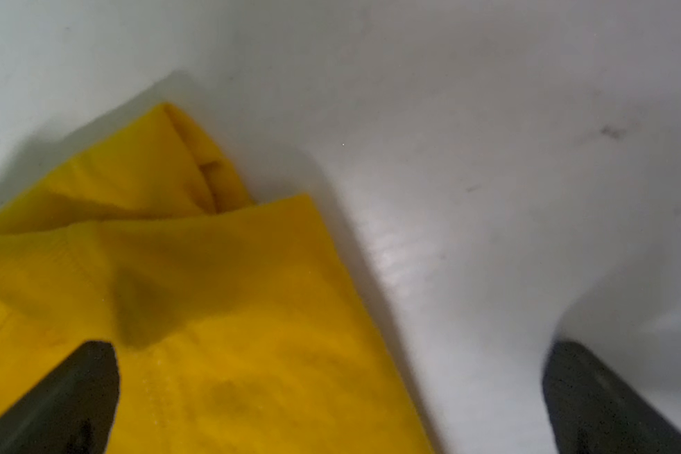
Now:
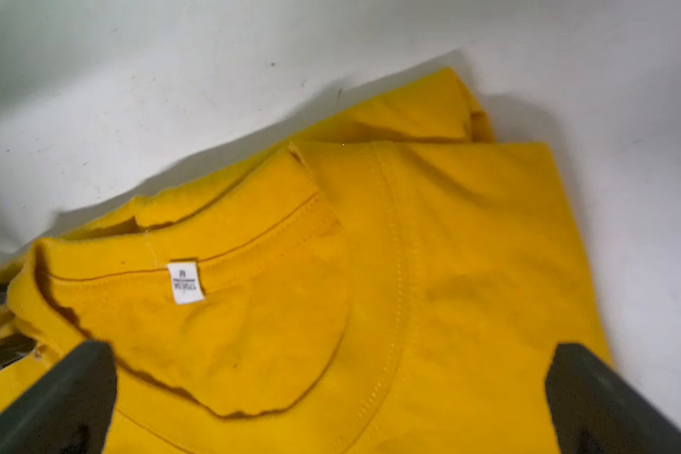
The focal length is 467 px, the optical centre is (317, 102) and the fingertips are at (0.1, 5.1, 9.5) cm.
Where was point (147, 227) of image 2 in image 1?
out of view
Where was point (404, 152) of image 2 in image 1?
[108, 238]
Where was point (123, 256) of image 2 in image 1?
out of view
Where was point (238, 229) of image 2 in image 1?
out of view
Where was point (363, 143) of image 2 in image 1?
[59, 229]
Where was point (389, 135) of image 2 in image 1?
[95, 211]
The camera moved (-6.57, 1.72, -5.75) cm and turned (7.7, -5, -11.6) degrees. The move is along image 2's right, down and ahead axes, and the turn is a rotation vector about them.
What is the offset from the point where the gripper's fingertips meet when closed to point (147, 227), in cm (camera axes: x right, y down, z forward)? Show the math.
Same point in image 1: out of view, so can't triangulate
Depth by eye ≈ 18.7 cm
Right of the camera ≈ -6.8 cm
Down from the camera ≈ 4.7 cm
From the fingertips = (right, down, depth) − fingertips = (-6.8, 4.7, 18.7) − (0.1, 5.1, 9.5) = (-6.9, -0.4, 9.2) cm
Would closing now pinch that exact spot? no
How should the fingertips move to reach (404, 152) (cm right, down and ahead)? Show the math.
Same point in image 1: (108, 238)
Lens distortion: small
With the camera's turn undone = (108, 238) rotated by (-7.7, 5, 11.6) degrees = (118, 260)
Disparity in x = 118 − 404 = -286 px
Pixels from centre = 118 − 317 = -199 px
Depth = (focal length × move right − pixels from centre × move ahead) ÷ disparity = (467 × (-6.57) − (-199) × (-5.75)) ÷ (-286) = (-3068.19 − 1144.25) ÷ (-286) = -4212.44 ÷ (-286) = 14.7 cm
Right of the camera = (x − centre x) × depth ÷ focal length = (404 − 317) × 14.7 ÷ 467 = 2.7 cm
Down from the camera = (y − centre y) × depth ÷ focal length = (152 − 102) × 14.7 ÷ 467 = 1.6 cm
From the fingertips = (right, down, depth) − fingertips = (2.7, 1.6, 14.7) − (0.1, 5.1, 9.5) = (2.6, -3.5, 5.2) cm
Would closing now pinch that exact spot? no
